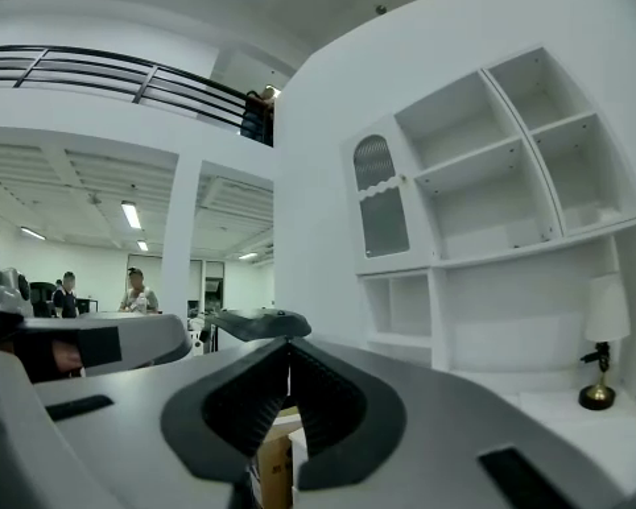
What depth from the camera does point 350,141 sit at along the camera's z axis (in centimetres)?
86.9

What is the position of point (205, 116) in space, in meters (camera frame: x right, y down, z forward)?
(-1.242, -1.578, 1.750)

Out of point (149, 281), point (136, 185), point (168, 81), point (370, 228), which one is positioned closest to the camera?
point (370, 228)

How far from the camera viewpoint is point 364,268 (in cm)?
78.3

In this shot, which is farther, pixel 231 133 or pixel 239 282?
pixel 239 282

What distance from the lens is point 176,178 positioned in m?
1.305

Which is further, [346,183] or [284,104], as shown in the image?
[284,104]

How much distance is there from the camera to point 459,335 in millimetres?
714

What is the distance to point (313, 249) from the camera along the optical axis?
4.675 feet

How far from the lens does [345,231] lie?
122.3 centimetres

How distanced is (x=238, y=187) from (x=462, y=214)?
2518 millimetres

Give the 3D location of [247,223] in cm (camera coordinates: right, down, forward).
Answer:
(-140.1, -62.0, 377.7)

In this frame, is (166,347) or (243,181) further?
(243,181)

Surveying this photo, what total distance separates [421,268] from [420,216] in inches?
6.68

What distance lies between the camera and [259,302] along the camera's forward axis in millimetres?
5477

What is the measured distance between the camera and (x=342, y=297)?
3.905 ft

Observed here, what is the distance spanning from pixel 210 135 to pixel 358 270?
1.833m

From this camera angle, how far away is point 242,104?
86.75 inches

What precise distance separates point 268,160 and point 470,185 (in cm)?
187.2

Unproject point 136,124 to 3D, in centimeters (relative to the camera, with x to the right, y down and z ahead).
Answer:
(-149.1, -110.0, 106.8)

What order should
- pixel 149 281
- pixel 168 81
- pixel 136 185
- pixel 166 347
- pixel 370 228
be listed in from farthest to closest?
pixel 149 281, pixel 136 185, pixel 168 81, pixel 370 228, pixel 166 347

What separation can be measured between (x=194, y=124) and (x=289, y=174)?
3.435 feet

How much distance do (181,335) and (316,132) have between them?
178.1cm
